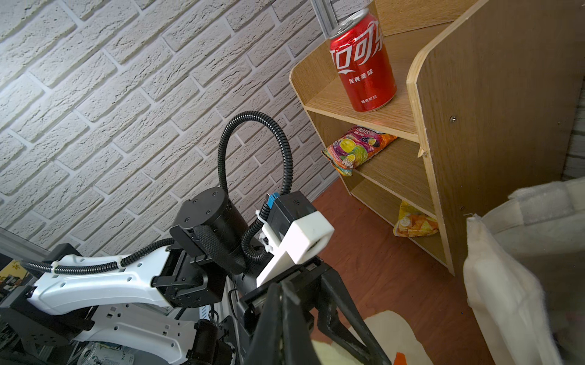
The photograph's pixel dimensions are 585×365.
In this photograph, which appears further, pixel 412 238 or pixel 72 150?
pixel 72 150

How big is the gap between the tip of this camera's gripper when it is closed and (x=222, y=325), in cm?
62.7

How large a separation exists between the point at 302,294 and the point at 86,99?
2.059ft

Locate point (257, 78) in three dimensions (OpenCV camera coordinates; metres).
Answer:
(-0.067, -0.276, 0.608)

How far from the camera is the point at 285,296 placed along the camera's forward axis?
82 mm

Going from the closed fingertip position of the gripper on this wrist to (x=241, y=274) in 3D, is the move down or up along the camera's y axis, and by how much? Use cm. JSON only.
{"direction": "down", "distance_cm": 4.6}

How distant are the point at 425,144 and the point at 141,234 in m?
0.76

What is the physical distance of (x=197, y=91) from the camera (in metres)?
0.56

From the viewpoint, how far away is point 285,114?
26.72 inches

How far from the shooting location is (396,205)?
1.745 feet

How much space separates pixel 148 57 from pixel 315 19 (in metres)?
0.47

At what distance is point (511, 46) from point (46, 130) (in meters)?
0.84

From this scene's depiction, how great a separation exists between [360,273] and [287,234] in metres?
0.42

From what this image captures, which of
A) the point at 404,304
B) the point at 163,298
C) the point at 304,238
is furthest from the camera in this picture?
the point at 404,304

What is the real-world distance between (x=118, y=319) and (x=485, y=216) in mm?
533

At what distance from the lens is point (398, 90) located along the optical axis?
0.31 m

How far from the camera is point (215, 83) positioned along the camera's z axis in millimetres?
571

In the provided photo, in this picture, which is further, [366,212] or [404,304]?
[366,212]

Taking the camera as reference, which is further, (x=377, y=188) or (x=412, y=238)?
(x=377, y=188)

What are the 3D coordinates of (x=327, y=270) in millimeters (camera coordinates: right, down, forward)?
(47, 85, 202)

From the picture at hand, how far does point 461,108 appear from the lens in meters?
0.23

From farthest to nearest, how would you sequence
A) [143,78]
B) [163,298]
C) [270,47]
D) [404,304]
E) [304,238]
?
[270,47] → [143,78] → [404,304] → [163,298] → [304,238]

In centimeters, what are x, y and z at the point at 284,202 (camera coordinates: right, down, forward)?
(0.3, 1.8, 16.2)

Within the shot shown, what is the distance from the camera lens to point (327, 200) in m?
0.71

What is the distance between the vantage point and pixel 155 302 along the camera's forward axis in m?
0.25

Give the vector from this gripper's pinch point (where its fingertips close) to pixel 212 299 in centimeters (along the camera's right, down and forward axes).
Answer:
(-7.9, 8.5, 15.0)

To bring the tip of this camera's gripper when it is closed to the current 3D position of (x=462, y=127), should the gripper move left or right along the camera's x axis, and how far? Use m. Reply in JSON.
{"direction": "right", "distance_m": 0.212}
